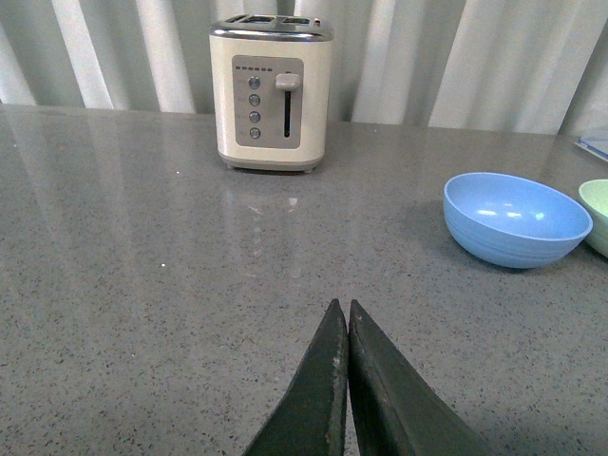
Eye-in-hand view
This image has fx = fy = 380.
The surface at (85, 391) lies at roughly 23.7cm from the camera.
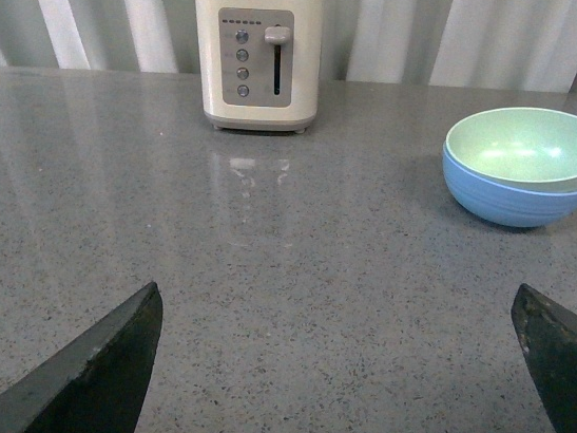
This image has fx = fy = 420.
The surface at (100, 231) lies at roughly 36.7cm from the camera.
